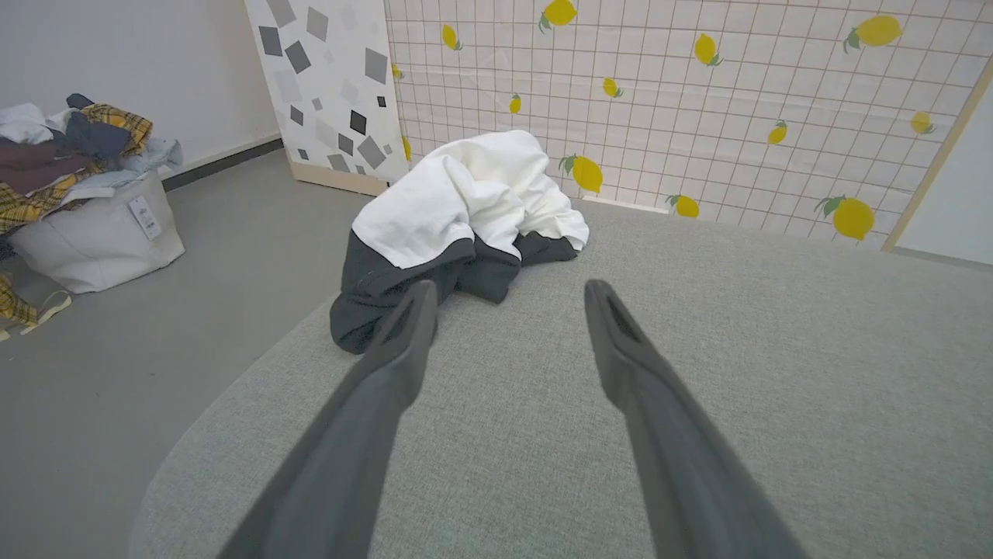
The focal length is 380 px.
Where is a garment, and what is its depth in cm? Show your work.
Location: (474, 218)
Edges: (332, 305), (549, 178)
Apparent span = √((549 − 332)² + (305 − 178)²) = 251 px
True span ≈ 23.3 cm
Depth = focal length × true span ÷ apparent span = 380 × 23.3 ÷ 251 = 35.3 cm
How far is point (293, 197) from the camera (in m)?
1.40
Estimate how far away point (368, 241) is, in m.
0.31
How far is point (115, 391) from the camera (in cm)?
70.5
